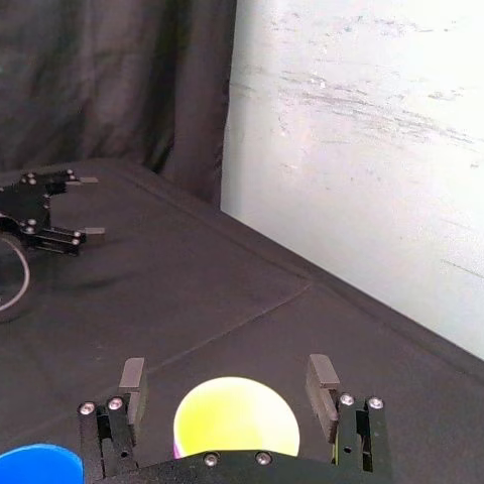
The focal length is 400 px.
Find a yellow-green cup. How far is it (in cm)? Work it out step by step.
Position in the image: (230, 412)
Edge pixels: (175, 417), (294, 415)
Size in the image = sqrt((294 - 175)**2 + (417 - 415)**2) = 119 px
Actual size ~ 6.3 cm
Depth = focal length * actual size / size in the image = 400 * 6.3 / 119 = 21.2 cm
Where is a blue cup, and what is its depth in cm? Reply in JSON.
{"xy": [41, 463], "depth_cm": 20.2}
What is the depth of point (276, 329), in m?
0.410
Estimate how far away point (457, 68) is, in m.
0.564
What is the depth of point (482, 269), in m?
0.599
